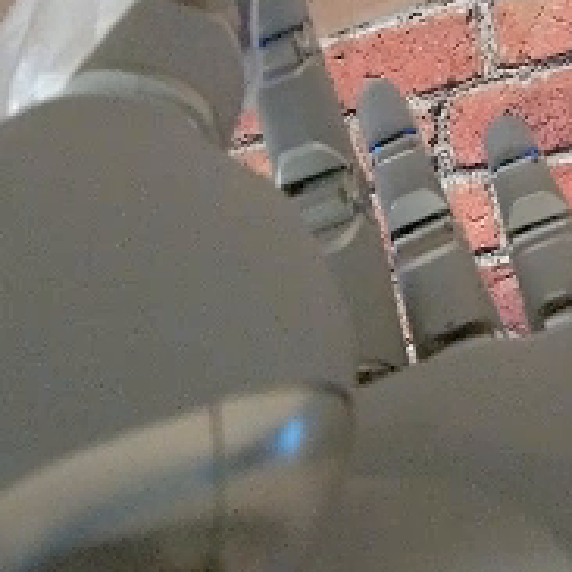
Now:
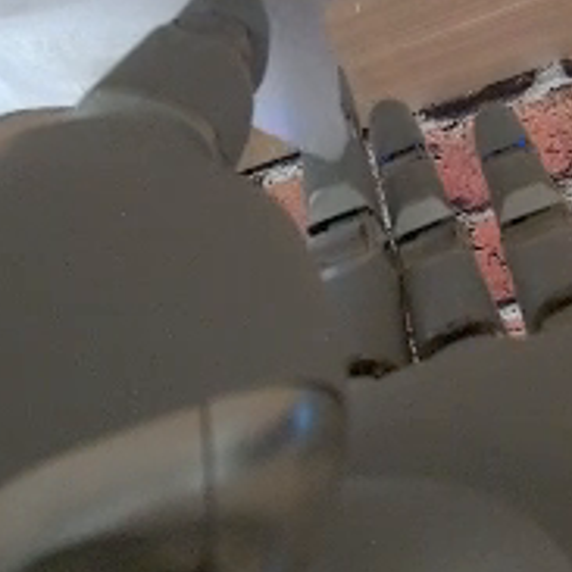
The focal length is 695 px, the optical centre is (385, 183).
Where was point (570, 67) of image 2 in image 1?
out of view
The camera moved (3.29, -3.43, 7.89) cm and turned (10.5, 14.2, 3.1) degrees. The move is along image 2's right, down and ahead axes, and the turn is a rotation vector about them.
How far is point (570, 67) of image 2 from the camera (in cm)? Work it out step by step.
Match in image 1: out of view, so can't triangulate
Depth ≈ 48.1 cm
